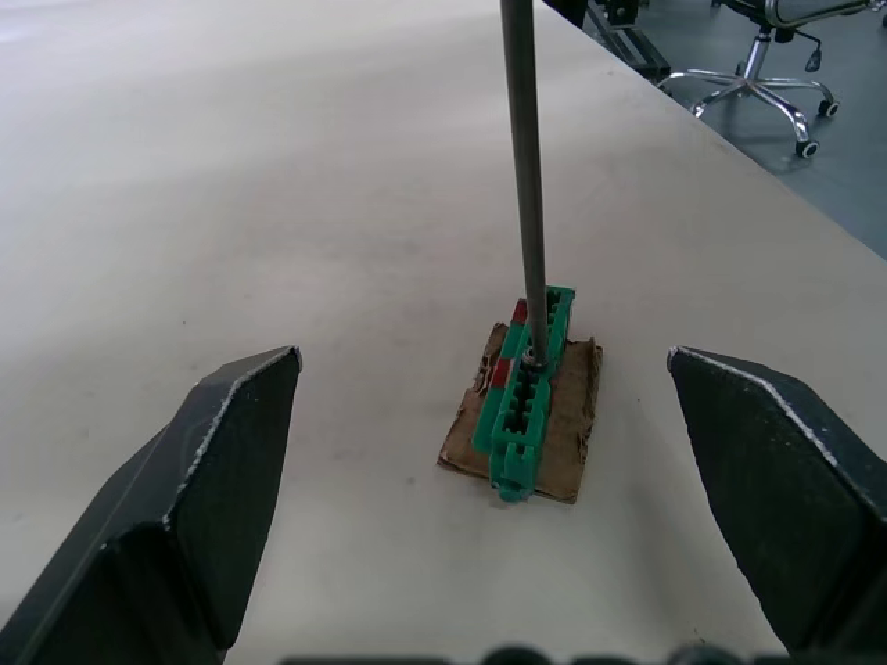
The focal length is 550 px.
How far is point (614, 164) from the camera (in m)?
0.187
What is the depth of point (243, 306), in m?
0.147
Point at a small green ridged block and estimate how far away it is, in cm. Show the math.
Location: (513, 423)
Edges: (491, 385), (551, 398)
Span in the image = √((551 − 491)² + (398 − 385)²) = 61 px
True span ≈ 1.1 cm
Depth = focal length × true span ÷ span in the image = 550 × 1.1 ÷ 61 = 9.9 cm
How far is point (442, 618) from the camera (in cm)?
8.9
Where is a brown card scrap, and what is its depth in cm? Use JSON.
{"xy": [574, 395], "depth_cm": 11.3}
